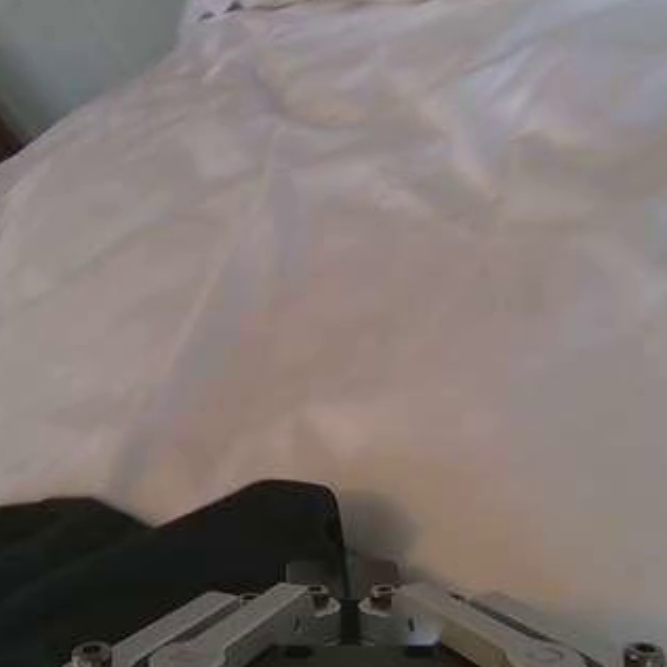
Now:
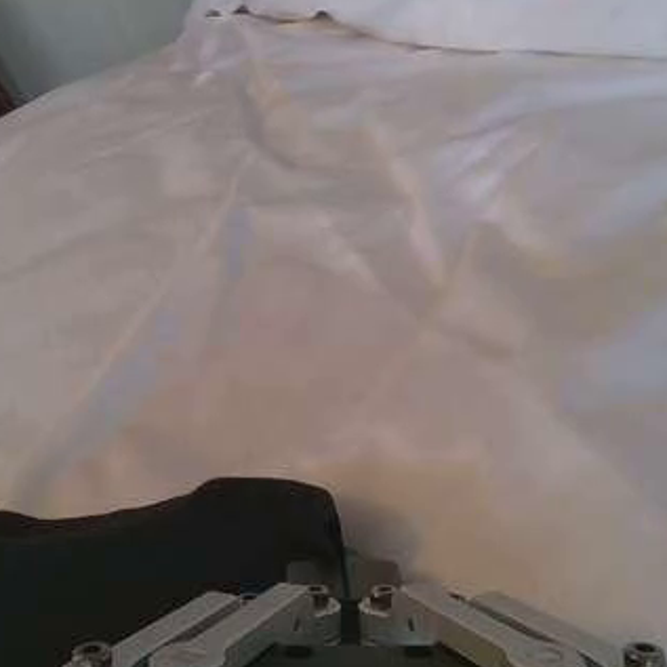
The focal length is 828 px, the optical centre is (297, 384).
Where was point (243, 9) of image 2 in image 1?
[235, 5]
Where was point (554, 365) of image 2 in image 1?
[625, 228]
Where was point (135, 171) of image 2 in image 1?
[170, 164]
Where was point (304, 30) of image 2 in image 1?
[303, 10]
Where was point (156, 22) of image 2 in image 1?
[146, 41]
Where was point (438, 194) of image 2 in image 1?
[474, 120]
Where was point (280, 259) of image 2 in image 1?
[332, 209]
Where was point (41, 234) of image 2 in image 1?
[92, 236]
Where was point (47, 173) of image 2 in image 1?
[84, 183]
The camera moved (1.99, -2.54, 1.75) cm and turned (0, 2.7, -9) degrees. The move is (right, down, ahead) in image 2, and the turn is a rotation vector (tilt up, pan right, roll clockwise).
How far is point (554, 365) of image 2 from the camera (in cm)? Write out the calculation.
Same point in image 1: (625, 228)
Lens distortion: small
Without the rotation = (625, 228) rotated by (0, -2.7, 9) degrees = (601, 280)
Disparity in y = 280 - 365 = -85 px
Pixels from centre = 280 - 384 = -104 px
Depth = (focal length · move down - pixels from centre · move ahead) / disparity = (828 · (-2.54) - (-104) · 1.75) / (-85) = (-2103.12 - (-182)) / (-85) = -1921.12 / (-85) = 22.6 cm
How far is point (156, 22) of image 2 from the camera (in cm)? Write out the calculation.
Same point in image 1: (146, 41)
Lens distortion: small
Without the rotation = (146, 41) rotated by (0, -2.7, 9) degrees = (162, 16)
Disparity in x = 162 - 156 = 6 px, too small to triangulate
Estimated depth ≈ 310.5 cm
